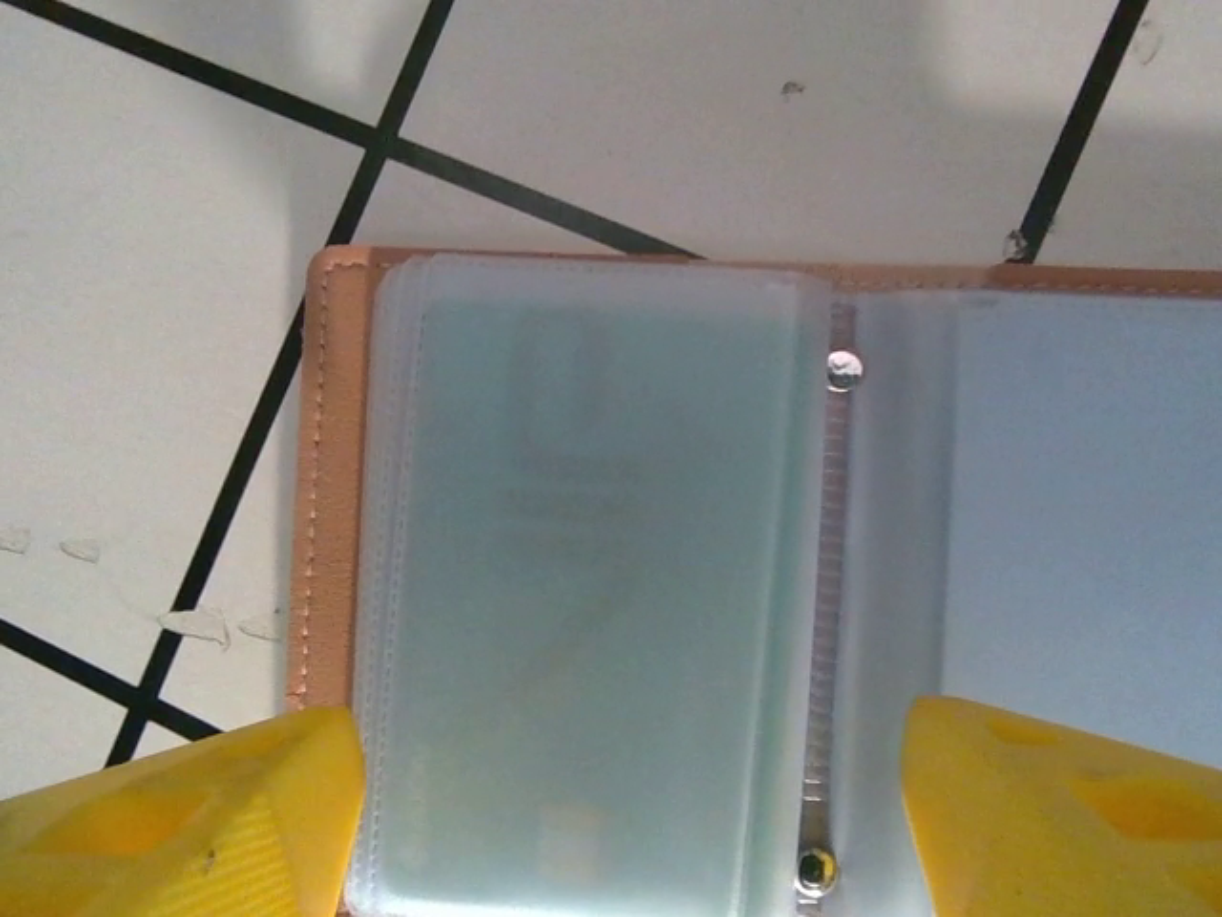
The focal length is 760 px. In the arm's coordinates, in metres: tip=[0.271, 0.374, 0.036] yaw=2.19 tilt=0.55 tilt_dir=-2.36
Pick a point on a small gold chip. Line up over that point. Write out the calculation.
Small gold chip: pixel (573, 835)
Going straight down, the gripper lands at: (635, 719)
Offset right in the image: about -0.009 m
Offset up in the image: about -0.017 m
Image right, in the arm's axes = (cos(yaw), sin(yaw)) = (cos(2.19), sin(2.19)) = (-0.580, 0.814)
Image up, in the arm's axes = (-sin(yaw), cos(yaw)) = (-0.814, -0.580)
Move = offset right * image right + offset up * image up = -0.009 * (-0.580, 0.814) + (-0.017) * (-0.814, -0.580) = (0.019, 0.003) m
Goal = tip + move = (0.271, 0.374) + (0.019, 0.003) = (0.290, 0.377) m
Distance to move = sqrt(0.019^2 + 0.003^2) = 0.019 m
Lined up before the move (within 0.02 m)? 0.019 < 0.02, so yes
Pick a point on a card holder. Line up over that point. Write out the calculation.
Card holder: pixel (573, 575)
Going straight down, the gripper lands at: (635, 719)
Offset right in the image: about -0.009 m
Offset up in the image: about 0.020 m
Image right, in the arm's axes = (cos(yaw), sin(yaw)) = (cos(2.19), sin(2.19)) = (-0.580, 0.814)
Image up, in the arm's axes = (-sin(yaw), cos(yaw)) = (-0.814, -0.580)
Move = offset right * image right + offset up * image up = -0.009 * (-0.580, 0.814) + 0.020 * (-0.814, -0.580) = (-0.011, -0.019) m
Goal = tip + move = (0.271, 0.374) + (-0.011, -0.019) = (0.260, 0.355) m
Distance to move = sqrt((-0.011)^2 + (-0.019)^2) = 0.022 m
Lined up before the move (within 0.02 m)? 0.022 >= 0.02, so no
